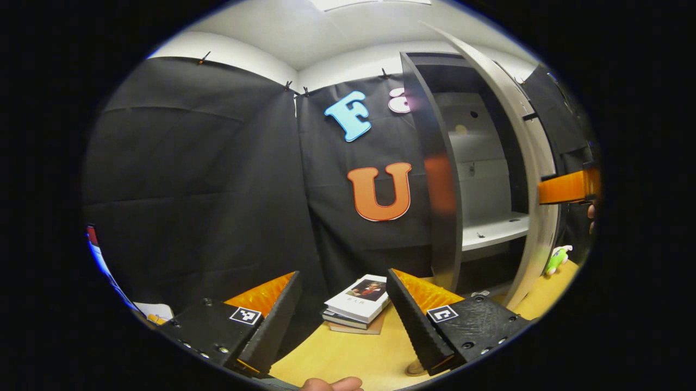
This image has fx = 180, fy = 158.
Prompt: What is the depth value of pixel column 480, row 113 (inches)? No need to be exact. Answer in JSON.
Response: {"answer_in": 18}

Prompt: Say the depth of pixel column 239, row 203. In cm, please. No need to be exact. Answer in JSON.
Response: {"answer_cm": 57}

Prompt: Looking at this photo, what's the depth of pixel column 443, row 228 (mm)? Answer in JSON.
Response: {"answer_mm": 407}

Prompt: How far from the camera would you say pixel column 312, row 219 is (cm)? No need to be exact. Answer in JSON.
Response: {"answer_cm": 88}

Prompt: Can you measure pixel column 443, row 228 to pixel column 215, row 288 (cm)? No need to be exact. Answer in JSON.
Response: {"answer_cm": 81}

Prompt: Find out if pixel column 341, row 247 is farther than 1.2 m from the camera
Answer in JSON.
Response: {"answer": false}

